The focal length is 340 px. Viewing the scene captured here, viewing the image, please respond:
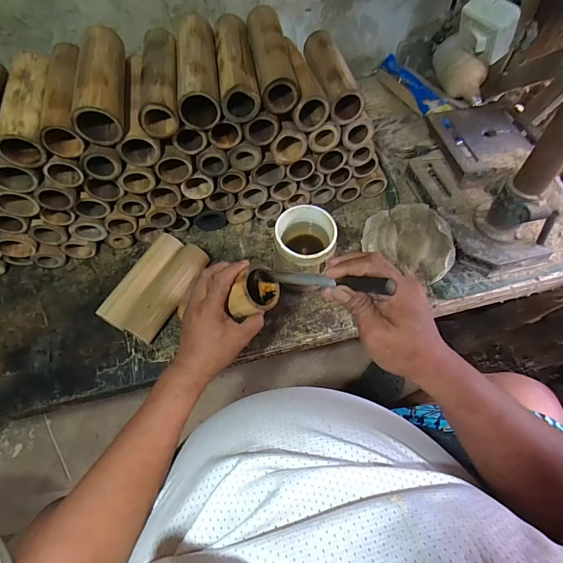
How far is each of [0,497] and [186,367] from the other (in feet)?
3.47

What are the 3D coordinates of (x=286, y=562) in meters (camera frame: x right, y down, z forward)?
(0.004, 0.194, 0.236)

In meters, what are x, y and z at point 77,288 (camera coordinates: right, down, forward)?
(-0.373, 0.014, 0.626)

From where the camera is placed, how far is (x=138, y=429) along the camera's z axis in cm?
36.6

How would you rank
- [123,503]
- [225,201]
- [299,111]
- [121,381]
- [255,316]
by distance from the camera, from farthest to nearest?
[225,201]
[121,381]
[299,111]
[255,316]
[123,503]

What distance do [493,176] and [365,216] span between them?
0.22 meters

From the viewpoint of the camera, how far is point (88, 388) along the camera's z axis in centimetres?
54.7

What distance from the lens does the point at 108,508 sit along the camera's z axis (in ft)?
1.04

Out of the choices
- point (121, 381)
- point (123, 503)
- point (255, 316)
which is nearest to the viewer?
point (123, 503)

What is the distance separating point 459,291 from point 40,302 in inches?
28.86

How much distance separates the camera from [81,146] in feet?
1.49

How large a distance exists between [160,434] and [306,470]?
6.70 inches

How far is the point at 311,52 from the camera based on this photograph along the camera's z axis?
0.55m

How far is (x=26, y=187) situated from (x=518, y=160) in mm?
742

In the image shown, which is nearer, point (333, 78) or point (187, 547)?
point (187, 547)

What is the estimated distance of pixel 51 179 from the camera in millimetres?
486

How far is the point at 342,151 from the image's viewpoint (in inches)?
23.12

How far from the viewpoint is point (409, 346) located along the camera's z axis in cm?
29.3

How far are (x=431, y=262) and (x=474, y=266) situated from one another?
70mm

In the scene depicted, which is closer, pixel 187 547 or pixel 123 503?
pixel 187 547

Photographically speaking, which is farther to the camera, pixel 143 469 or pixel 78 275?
pixel 78 275

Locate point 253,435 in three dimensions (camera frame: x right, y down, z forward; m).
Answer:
(-0.028, 0.155, 0.345)

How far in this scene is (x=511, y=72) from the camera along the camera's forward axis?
734 mm
